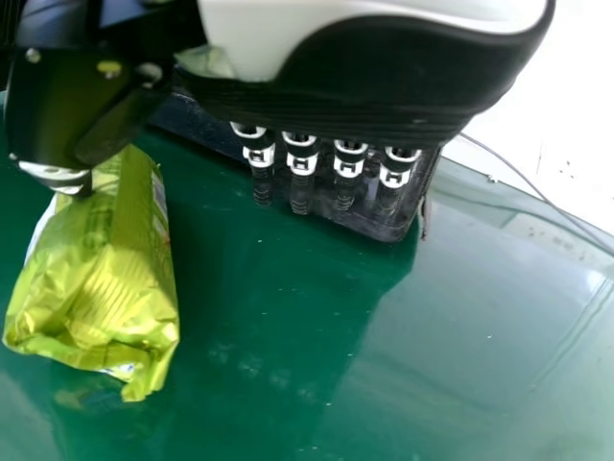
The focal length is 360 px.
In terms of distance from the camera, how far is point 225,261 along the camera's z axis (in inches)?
6.73

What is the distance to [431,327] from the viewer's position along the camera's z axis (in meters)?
0.176

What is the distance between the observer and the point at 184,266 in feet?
0.521

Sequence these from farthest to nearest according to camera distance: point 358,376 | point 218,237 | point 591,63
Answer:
point 591,63 > point 218,237 > point 358,376

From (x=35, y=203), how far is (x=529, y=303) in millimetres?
311

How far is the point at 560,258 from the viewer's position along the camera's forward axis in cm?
31.5

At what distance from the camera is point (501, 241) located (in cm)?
30.2

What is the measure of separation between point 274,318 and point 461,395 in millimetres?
89

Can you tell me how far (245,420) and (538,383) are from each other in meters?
0.147

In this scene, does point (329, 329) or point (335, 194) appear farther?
point (335, 194)

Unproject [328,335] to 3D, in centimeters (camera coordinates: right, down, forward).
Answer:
(-0.2, 4.8, 15.1)

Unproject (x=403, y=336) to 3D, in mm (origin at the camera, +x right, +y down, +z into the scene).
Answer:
(34, 54, 164)

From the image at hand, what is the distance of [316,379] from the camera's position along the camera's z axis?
5.12 inches

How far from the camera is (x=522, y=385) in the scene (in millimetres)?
155

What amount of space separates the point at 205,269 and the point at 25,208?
10.7 centimetres

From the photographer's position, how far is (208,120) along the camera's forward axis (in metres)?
0.248

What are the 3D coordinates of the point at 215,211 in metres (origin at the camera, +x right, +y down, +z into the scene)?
(-0.069, -0.007, 0.205)

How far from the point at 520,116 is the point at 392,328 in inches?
17.19

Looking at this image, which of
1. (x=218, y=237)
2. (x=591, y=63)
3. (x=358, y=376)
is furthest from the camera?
(x=591, y=63)

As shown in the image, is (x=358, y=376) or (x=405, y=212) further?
(x=405, y=212)

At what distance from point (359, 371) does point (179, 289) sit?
8.4 centimetres

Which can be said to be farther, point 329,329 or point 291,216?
point 291,216

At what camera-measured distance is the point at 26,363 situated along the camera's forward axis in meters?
0.091
